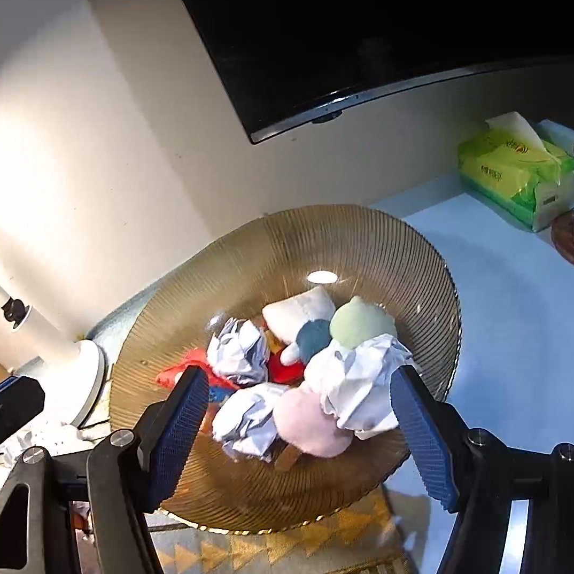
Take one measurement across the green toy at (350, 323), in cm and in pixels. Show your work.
Physical size ≈ 4.2 cm
Opposite edges: (330, 329), (387, 313)
Size in pixels = √((387 − 330)² + (329 − 313)²) = 59 px
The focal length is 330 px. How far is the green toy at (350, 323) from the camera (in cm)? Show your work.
Distance = focal length × physical size / size in pixels = 330 × 4.2 / 59 = 23.5 cm
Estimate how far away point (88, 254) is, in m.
0.358
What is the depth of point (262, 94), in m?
0.206
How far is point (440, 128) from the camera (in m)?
0.350
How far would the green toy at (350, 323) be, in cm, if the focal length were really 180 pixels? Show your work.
Distance = focal length × physical size / size in pixels = 180 × 4.2 / 59 = 12.8 cm
